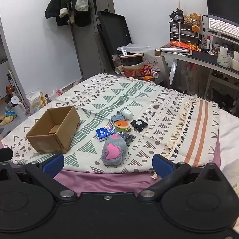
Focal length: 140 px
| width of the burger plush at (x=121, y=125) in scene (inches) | 2.4 |
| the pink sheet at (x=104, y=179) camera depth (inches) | 15.9 |
